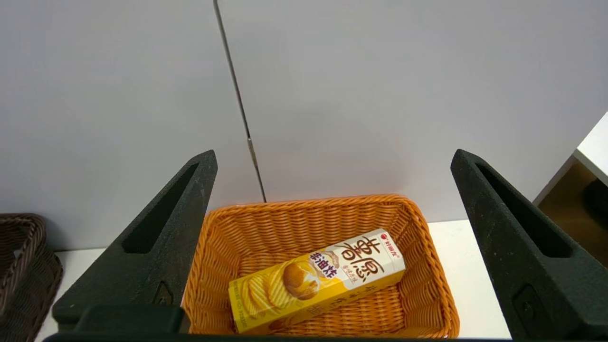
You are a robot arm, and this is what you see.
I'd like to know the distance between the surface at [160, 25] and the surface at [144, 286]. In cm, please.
25.9 centimeters

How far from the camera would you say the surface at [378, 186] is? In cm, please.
43.4 centimeters

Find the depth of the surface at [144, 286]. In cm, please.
6.5 centimeters

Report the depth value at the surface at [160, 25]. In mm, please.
257 millimeters

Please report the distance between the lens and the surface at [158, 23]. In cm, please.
25.6 centimeters

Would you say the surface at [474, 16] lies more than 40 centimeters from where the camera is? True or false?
false

